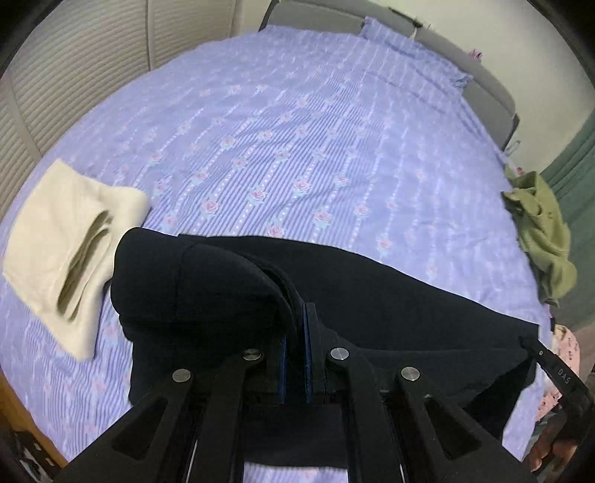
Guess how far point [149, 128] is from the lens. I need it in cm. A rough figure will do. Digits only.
32
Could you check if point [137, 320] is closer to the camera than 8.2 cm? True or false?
False
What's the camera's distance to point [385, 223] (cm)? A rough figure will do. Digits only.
33
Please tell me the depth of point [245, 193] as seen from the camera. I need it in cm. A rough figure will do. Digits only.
31
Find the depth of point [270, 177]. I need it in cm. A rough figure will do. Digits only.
32
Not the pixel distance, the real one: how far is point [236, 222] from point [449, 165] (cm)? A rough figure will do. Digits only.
55
